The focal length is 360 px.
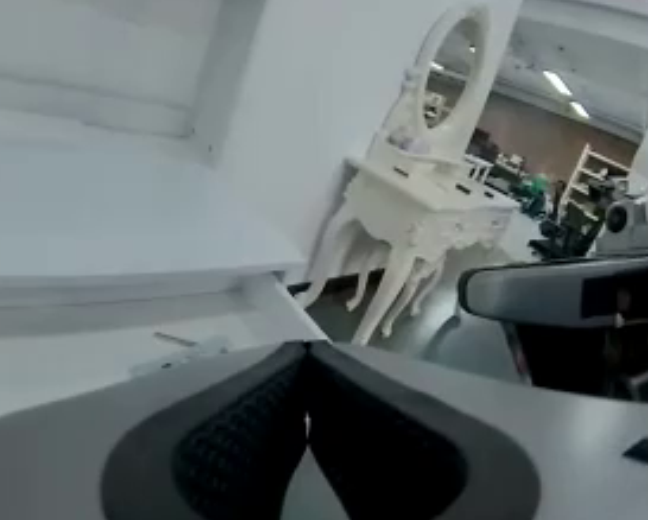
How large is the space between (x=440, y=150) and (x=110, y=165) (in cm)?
152.2

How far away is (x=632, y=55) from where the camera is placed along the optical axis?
8.768 ft

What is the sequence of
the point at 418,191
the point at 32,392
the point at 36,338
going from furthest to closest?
the point at 418,191, the point at 36,338, the point at 32,392

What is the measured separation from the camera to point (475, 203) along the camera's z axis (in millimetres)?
1464

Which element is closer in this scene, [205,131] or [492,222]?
[205,131]

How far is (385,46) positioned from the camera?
3.967 ft

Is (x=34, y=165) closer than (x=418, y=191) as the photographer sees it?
Yes

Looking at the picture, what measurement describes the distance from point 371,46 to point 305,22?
331 millimetres

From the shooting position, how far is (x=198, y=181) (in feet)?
2.343

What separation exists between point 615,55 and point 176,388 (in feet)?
15.567

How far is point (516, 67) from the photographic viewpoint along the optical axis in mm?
4475

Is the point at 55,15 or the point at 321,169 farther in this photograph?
the point at 321,169

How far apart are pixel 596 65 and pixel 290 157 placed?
454.0 centimetres

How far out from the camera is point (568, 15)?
2.803m

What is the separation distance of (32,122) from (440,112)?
1.861 metres

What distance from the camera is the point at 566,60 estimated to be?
3.768 metres

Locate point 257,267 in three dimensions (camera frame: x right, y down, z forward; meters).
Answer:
(-0.100, 0.012, 0.543)

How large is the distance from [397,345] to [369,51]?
1353 mm

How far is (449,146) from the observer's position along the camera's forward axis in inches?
73.15

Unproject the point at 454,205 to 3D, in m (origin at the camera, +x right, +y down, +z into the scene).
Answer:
(0.497, -0.193, 1.321)

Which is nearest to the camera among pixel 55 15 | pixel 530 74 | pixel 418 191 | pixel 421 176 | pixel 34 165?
pixel 34 165

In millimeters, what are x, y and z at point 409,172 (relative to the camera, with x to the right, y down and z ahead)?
(355, -351, 1429)

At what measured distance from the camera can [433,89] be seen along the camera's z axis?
175.5 cm
